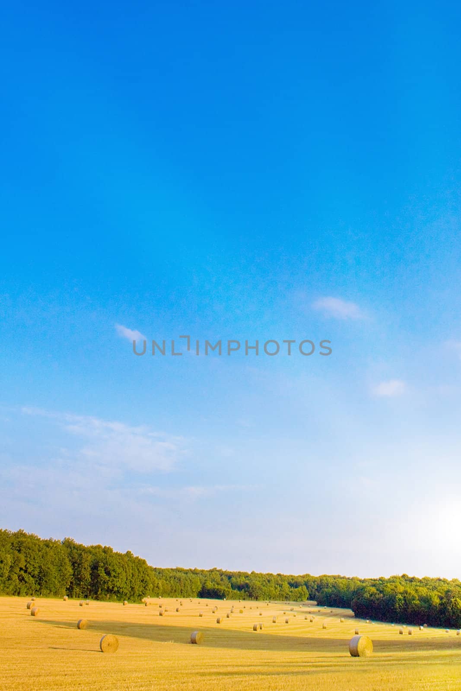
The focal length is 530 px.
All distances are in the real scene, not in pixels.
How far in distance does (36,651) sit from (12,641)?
4.93 m

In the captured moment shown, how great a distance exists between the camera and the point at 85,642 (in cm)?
3247

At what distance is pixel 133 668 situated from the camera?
869 inches

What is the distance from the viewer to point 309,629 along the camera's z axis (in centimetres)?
5747

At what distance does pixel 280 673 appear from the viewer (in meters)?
22.2

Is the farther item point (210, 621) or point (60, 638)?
point (210, 621)

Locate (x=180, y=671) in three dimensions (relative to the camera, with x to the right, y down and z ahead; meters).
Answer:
(-2.01, 13.18, 21.44)

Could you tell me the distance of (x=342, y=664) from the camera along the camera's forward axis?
2758 centimetres

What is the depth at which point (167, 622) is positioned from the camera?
5356 cm

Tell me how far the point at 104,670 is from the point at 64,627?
75.2ft

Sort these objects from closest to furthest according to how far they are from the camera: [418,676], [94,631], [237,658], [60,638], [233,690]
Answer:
[233,690]
[418,676]
[237,658]
[60,638]
[94,631]

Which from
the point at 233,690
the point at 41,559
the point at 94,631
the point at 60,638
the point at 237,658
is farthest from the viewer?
the point at 41,559

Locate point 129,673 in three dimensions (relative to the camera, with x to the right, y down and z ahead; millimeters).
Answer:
(-3940, 12770, 20688)

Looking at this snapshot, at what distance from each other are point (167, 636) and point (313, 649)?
11282mm

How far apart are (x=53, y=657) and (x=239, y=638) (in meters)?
22.1

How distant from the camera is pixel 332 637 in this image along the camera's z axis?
161 feet

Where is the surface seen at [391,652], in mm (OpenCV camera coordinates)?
(10720, 20419, 35312)

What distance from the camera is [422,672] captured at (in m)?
22.8

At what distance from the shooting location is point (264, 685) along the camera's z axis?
18.5 meters

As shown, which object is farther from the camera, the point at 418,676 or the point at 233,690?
the point at 418,676

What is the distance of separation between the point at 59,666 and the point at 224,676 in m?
7.09

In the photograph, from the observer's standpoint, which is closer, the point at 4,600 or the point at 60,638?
the point at 60,638

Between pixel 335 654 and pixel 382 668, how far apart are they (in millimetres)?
10363
